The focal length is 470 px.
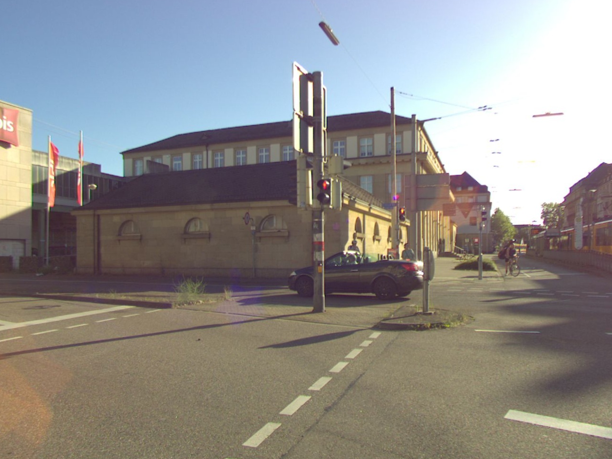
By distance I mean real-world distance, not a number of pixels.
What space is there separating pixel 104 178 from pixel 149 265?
99.1ft

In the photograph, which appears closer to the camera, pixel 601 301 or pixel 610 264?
pixel 601 301

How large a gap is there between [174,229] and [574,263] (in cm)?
2620

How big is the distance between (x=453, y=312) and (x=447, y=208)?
14837 mm

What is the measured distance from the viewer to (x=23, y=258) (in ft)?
93.5

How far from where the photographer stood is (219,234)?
2331 cm

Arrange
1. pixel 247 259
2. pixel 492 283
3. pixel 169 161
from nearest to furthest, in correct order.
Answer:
pixel 492 283
pixel 247 259
pixel 169 161

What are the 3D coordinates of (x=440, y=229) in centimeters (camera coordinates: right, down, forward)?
(1850, 3, 6608)

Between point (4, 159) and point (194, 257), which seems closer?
point (194, 257)

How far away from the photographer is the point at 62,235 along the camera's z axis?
2081 inches

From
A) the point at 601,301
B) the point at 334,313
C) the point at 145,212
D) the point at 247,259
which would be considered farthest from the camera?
the point at 145,212

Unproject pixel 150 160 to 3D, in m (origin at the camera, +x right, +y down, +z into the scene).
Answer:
(-18.94, -8.17, 57.45)

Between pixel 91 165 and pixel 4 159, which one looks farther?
pixel 91 165

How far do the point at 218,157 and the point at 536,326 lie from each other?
4934 cm

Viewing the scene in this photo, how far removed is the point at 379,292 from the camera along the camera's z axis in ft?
42.8

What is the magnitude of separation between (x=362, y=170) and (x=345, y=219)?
2658cm

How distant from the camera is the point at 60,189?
149ft

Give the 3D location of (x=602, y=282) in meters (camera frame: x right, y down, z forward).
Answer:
(11.78, 2.05, 19.27)

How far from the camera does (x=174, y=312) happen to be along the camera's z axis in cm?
1023

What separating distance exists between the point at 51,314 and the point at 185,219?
13848mm

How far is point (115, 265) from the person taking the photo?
83.7 feet

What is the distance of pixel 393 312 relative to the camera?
942 centimetres

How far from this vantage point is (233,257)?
75.4ft
